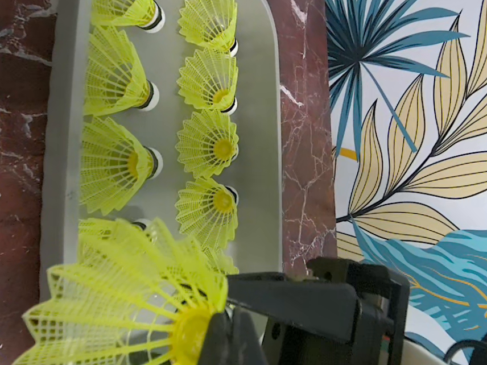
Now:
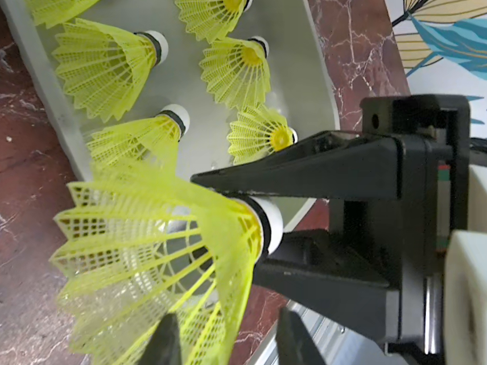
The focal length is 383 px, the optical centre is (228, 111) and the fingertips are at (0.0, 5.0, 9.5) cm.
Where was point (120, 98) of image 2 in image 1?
[109, 196]
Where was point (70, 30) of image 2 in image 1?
[95, 123]
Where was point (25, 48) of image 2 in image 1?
[67, 123]
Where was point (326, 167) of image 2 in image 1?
[294, 293]
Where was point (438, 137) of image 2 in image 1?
[383, 308]
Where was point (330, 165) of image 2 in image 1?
[298, 292]
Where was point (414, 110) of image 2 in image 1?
[364, 278]
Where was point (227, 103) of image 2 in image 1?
[189, 237]
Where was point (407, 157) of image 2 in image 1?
[362, 310]
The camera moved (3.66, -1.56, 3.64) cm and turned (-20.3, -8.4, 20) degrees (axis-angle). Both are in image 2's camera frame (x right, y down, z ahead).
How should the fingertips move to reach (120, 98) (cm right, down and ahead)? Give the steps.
In image 1: (109, 196)
Lens distortion: small
Corrected for the turn = (109, 196) rotated by (20.3, 8.4, -20) degrees = (181, 85)
Parallax in x = 181 − 120 = 61 px
Pixels from centre = 181 − 228 = -47 px
Depth = (focal length × move right − pixels from centre × move ahead) ÷ parallax = (383 × 3.66 − (-47) × 3.64) ÷ 61 = (1401.78 − (-171.08)) ÷ 61 = 1572.86 ÷ 61 = 25.8 cm
Right of the camera = (x − centre x) × depth ÷ focal length = (120 − 228) × 25.8 ÷ 383 = -7.3 cm
Down from the camera = (y − centre y) × depth ÷ focal length = (98 − 111) × 25.8 ÷ 383 = -0.9 cm
From the fingertips = (right, down, depth) − fingertips = (-7.3, -0.9, 25.8) − (0.0, 5.0, 9.5) = (-7.3, -5.9, 16.3) cm
Between the fingers? no
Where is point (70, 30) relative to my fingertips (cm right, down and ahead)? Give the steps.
In image 1: (95, 123)
Lens distortion: small
Corrected for the turn = (95, 123) rotated by (20.3, 8.4, -20) degrees = (140, 24)
Parallax in x = 140 − 70 = 70 px
Pixels from centre = 140 − 228 = -88 px
Depth = (focal length × move right − pixels from centre × move ahead) ÷ parallax = (383 × 3.66 − (-88) × 3.64) ÷ 70 = (1401.78 − (-320.32)) ÷ 70 = 1722.1 ÷ 70 = 24.6 cm
Right of the camera ≈ -10.1 cm
Down from the camera ≈ -4.9 cm
From the fingertips = (right, down, depth) − fingertips = (-10.1, -4.9, 24.6) − (0.0, 5.0, 9.5) = (-10.1, -9.9, 15.1) cm
Between the fingers? no
